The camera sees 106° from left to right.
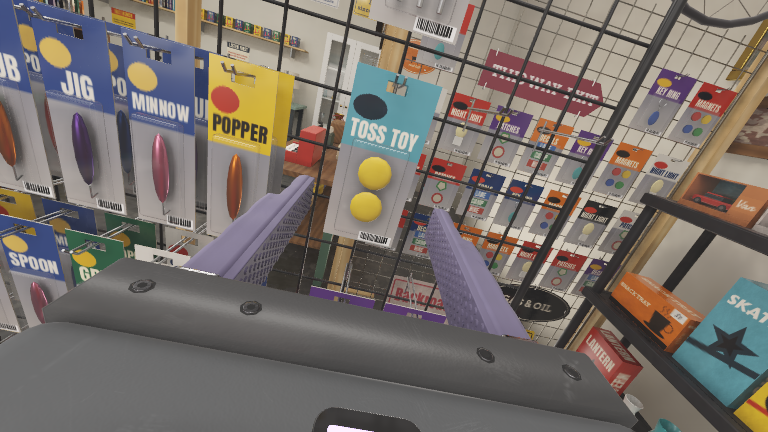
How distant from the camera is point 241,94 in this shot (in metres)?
0.274

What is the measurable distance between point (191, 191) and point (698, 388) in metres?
1.261

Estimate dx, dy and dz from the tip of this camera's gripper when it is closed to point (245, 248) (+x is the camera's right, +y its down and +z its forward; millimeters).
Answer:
(-41, 17, -103)

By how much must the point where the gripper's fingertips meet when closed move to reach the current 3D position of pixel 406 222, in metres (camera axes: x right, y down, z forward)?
(0.290, 0.087, 3.442)

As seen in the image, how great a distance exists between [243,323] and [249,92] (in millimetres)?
269

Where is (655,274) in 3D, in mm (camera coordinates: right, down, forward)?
(1341, 289, 1443)

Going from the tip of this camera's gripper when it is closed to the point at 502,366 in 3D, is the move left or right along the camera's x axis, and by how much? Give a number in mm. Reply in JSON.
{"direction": "right", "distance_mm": 38}

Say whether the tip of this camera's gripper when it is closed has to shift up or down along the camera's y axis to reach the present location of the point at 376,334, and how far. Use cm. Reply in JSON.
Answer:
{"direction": "down", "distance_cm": 3.4}

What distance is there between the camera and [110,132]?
11.45 inches

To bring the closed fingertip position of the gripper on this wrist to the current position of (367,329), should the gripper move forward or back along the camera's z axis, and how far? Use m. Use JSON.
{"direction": "back", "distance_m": 0.137}

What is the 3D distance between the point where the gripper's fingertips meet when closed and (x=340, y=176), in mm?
147

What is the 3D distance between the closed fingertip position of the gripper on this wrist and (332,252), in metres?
2.412

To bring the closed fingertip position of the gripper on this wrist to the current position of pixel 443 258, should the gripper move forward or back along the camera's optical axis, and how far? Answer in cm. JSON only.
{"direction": "back", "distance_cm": 4.7}

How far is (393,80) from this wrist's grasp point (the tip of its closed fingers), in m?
0.163

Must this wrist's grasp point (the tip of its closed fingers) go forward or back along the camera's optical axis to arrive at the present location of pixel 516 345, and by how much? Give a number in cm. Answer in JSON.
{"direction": "back", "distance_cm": 12.8}

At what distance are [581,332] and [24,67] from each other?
2.132 m

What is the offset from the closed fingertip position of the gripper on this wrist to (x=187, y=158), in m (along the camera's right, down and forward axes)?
(-0.193, -0.054, 0.092)

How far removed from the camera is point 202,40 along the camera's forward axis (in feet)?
13.877

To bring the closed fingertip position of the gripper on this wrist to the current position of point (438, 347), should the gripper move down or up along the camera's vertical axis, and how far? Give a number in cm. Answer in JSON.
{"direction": "down", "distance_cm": 3.8}

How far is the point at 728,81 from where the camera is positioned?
1.340m
